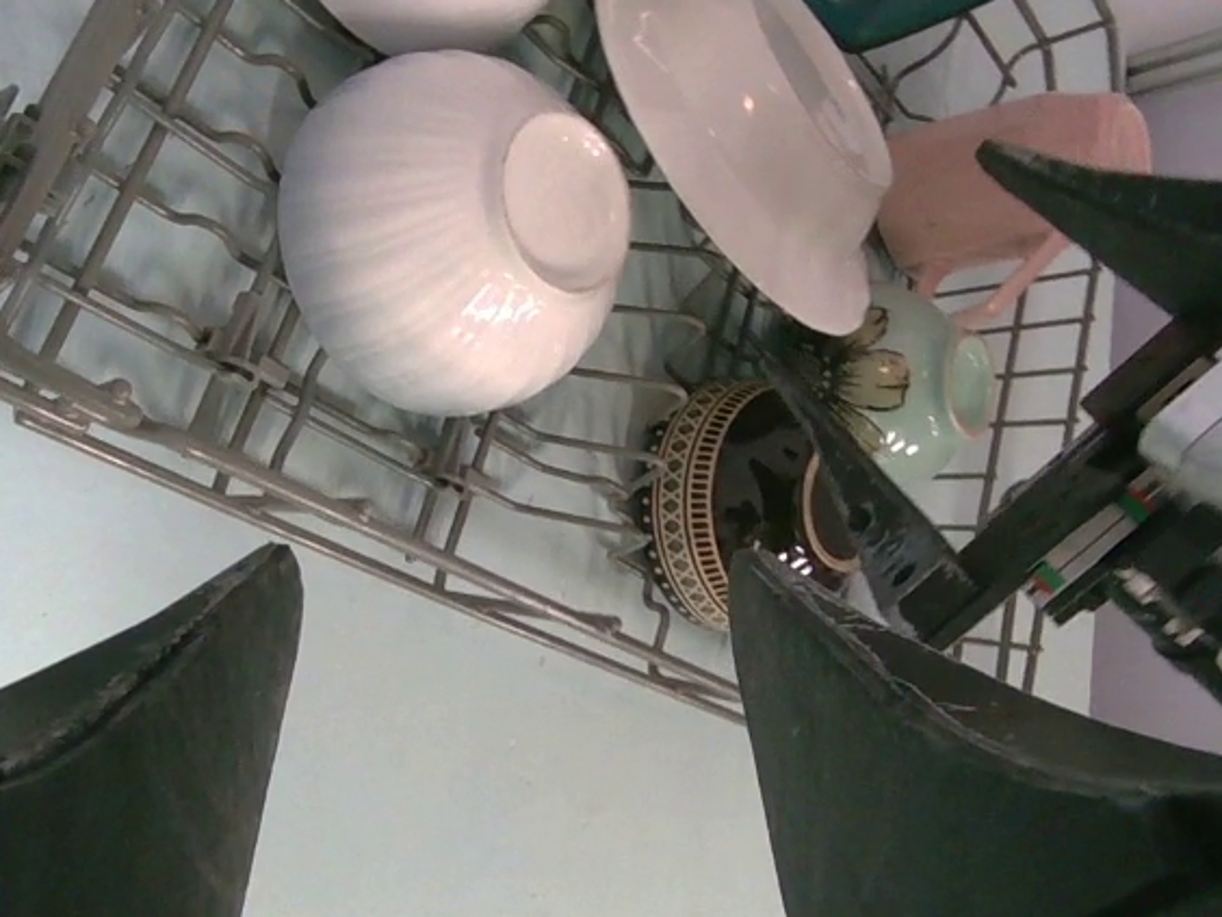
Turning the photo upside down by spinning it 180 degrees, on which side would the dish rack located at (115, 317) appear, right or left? right
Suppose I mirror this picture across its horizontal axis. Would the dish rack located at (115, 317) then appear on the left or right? left
